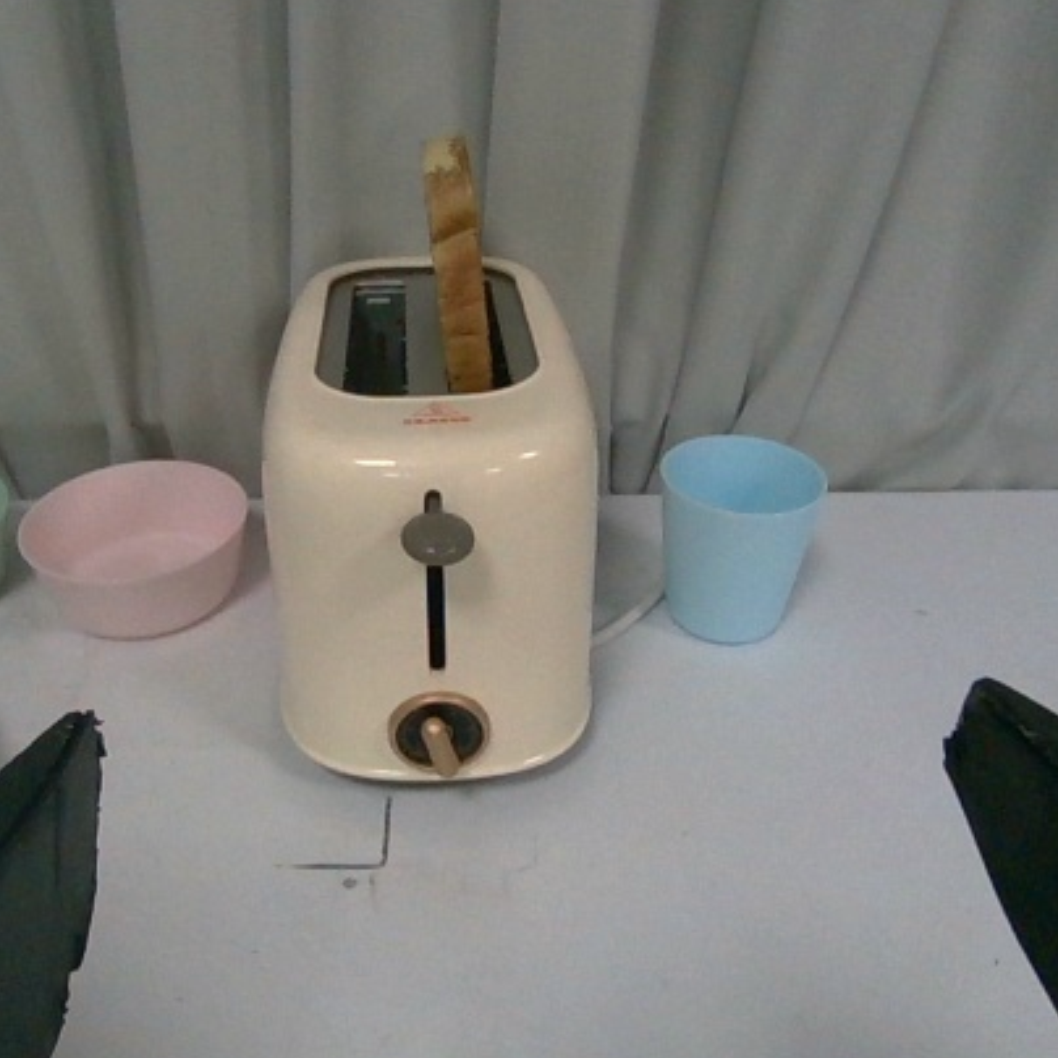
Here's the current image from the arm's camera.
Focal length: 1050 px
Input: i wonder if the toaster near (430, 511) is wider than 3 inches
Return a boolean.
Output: true
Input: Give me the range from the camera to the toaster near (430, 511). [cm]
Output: 34.6 centimetres
